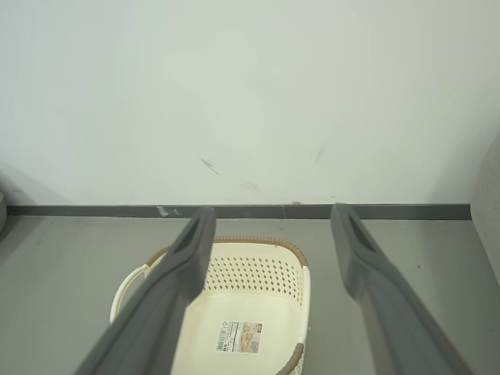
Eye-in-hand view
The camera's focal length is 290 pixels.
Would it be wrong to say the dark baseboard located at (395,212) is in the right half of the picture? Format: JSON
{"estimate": "no"}
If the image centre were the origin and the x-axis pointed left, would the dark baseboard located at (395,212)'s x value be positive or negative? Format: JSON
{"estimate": "negative"}
